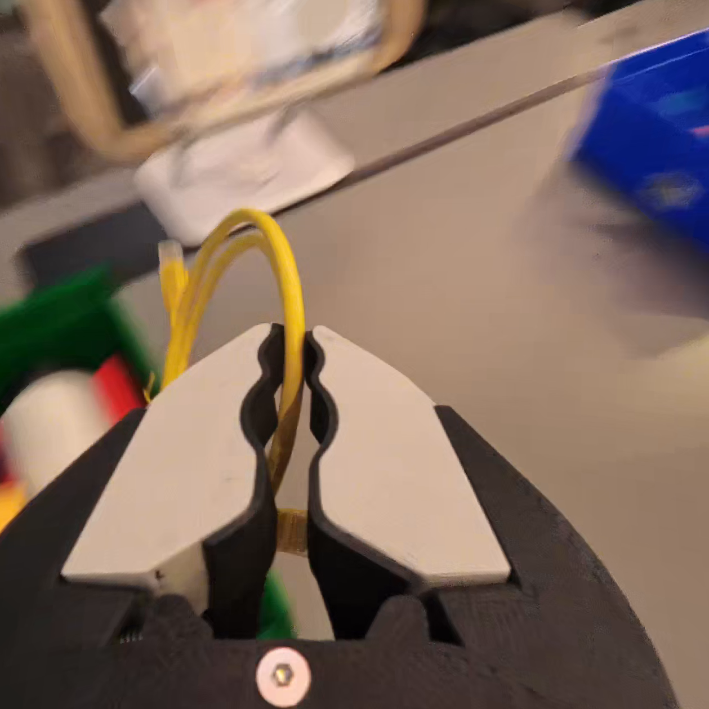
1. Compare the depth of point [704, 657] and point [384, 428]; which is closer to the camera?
point [384, 428]
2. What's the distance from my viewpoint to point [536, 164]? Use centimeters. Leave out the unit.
62.4
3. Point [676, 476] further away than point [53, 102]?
no
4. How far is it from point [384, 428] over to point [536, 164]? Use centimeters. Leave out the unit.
63.2
